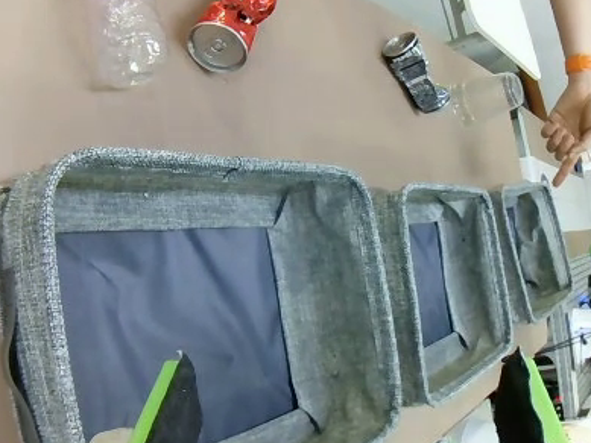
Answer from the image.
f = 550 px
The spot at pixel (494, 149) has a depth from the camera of 40 in.
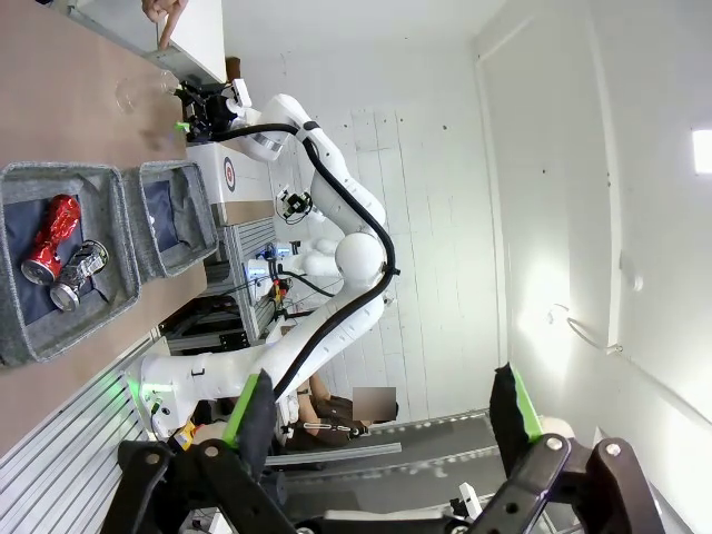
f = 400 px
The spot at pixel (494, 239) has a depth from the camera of 149 in.
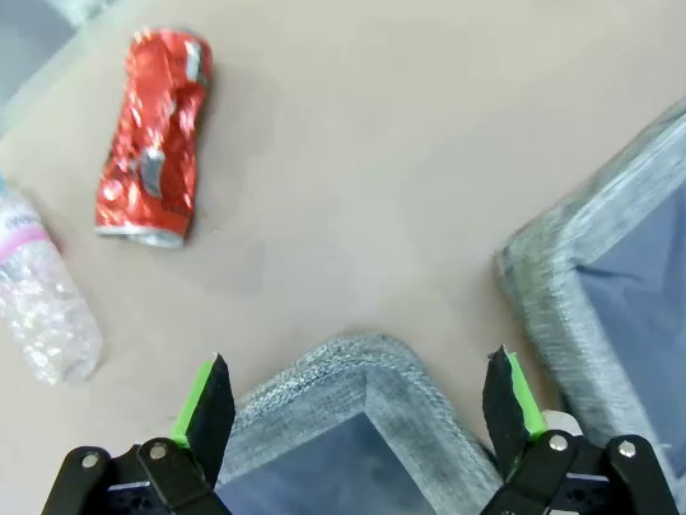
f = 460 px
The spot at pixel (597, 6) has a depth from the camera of 10 in.
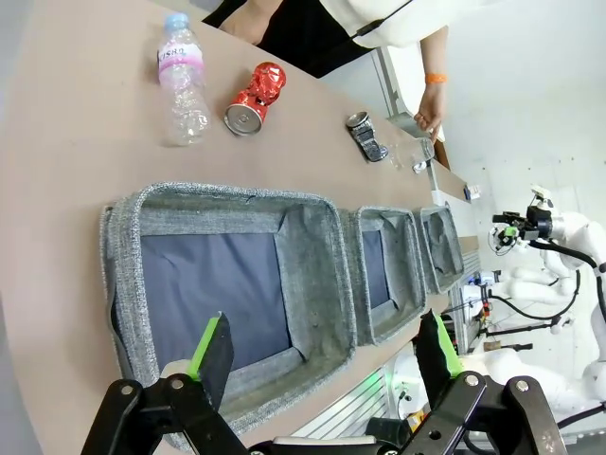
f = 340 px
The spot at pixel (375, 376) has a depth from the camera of 36 in.
